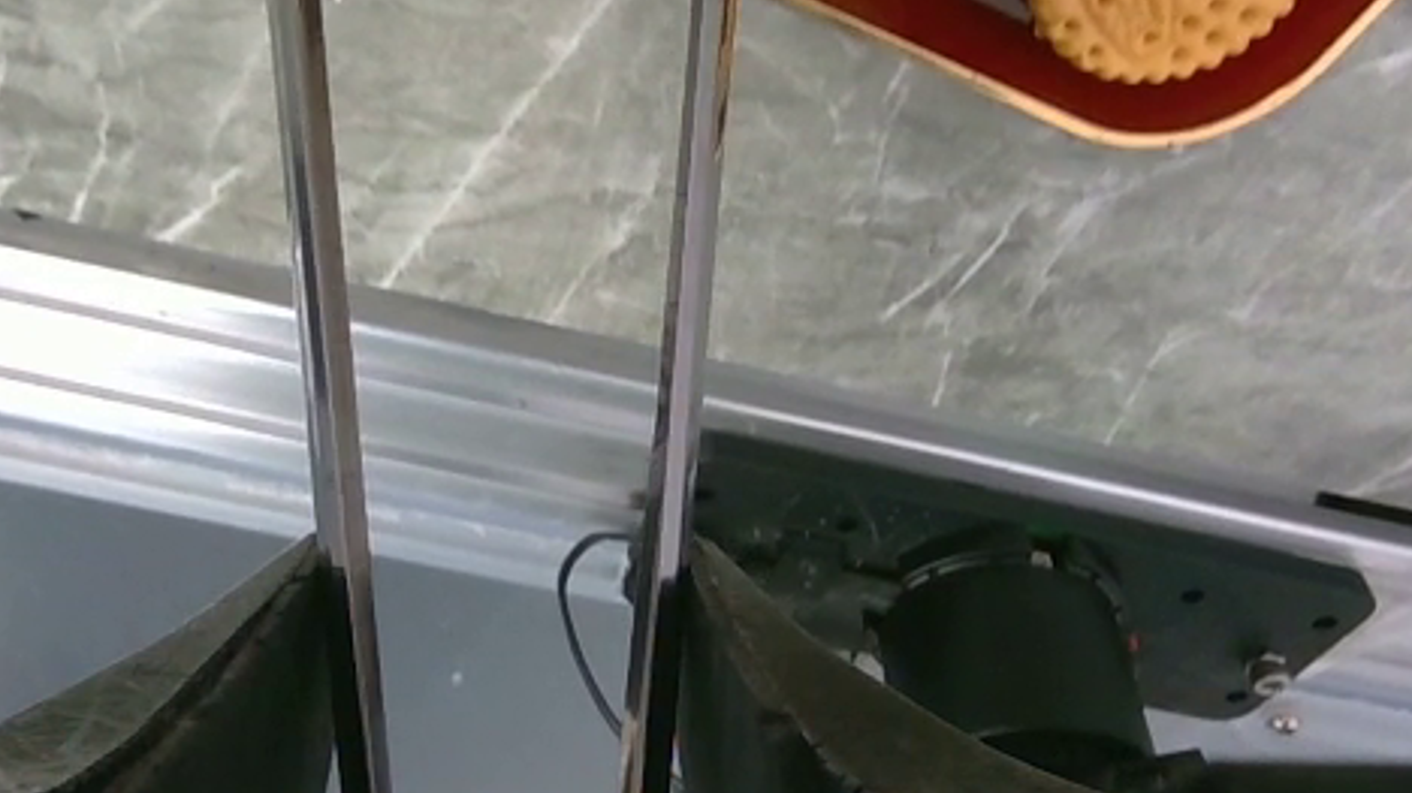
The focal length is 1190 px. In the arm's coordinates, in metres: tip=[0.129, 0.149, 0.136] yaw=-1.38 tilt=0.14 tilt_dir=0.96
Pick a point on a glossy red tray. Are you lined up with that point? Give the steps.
Glossy red tray: pixel (979, 25)
Going straight down, the gripper lands at: (590, 68)
Gap right in the image: about 0.071 m
Gap up in the image: about 0.017 m
Image right, in the arm's axes = (cos(yaw), sin(yaw)) = (cos(-1.38), sin(-1.38)) = (0.190, -0.982)
Image up, in the arm's axes = (-sin(yaw), cos(yaw)) = (0.982, 0.190)
Move = gap right * image right + gap up * image up = 0.071 * (0.190, -0.982) + 0.017 * (0.982, 0.190) = (0.030, -0.066) m
New position = tip + move = (0.129, 0.149) + (0.030, -0.066) = (0.159, 0.083) m
Distance to move = sqrt(0.030^2 + (-0.066)^2) = 0.072 m
Lined up (within 0.02 m)? 0.072 >= 0.02, so no
